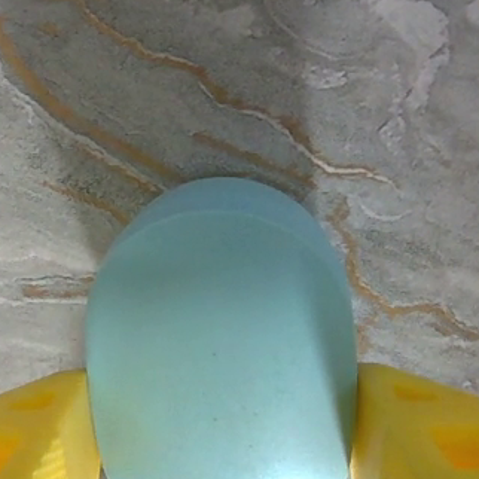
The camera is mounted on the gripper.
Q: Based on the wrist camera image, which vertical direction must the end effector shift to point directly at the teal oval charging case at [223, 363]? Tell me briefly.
Move the hand up.
